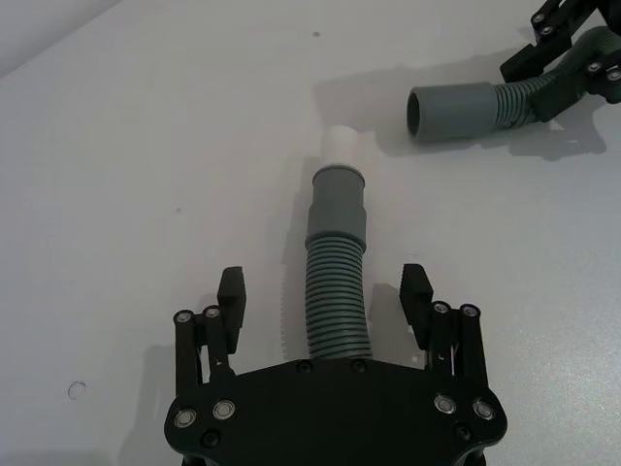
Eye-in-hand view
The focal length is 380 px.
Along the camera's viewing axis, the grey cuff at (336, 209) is 5.4 in out.
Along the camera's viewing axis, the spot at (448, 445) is 3.2 in out.
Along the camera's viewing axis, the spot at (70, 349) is 5.0 in out.
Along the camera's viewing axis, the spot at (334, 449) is 3.2 in out.
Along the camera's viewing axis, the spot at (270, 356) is 5.1 in out.
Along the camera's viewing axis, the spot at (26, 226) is 5.8 in out.
